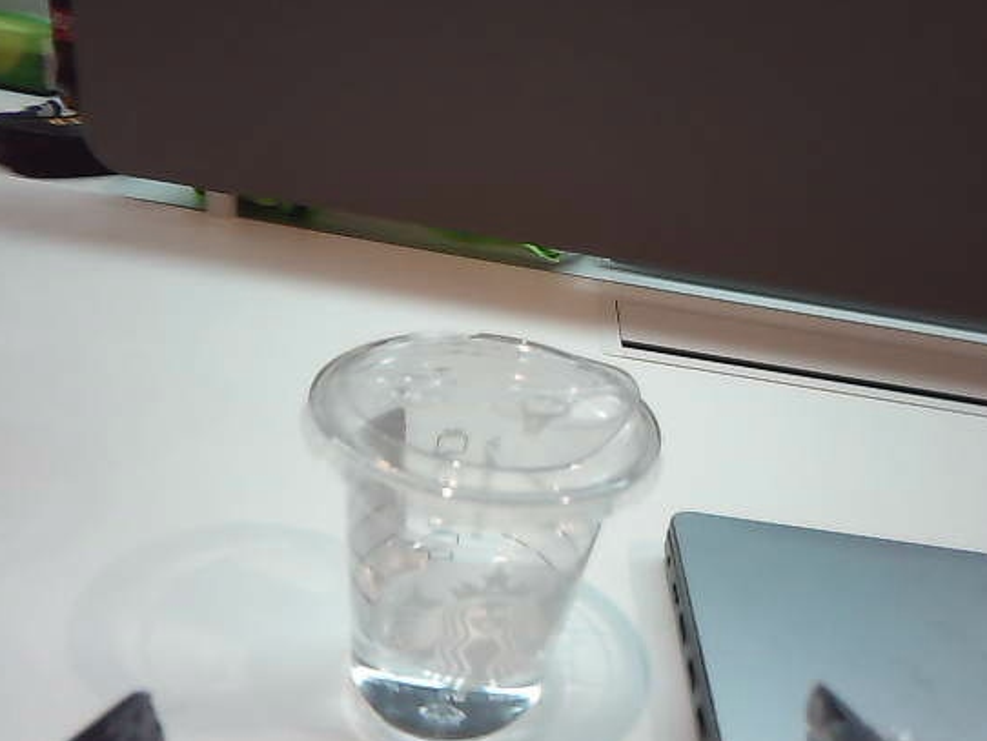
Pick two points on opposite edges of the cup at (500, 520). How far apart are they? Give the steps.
True span ≈ 12.1 cm
Opposite edges: (469, 335), (532, 706)
Apparent span = √((532 - 469)² + (706 - 335)²) = 376 px
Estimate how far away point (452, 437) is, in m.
0.223
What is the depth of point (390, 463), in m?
0.194
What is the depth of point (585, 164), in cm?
62.8
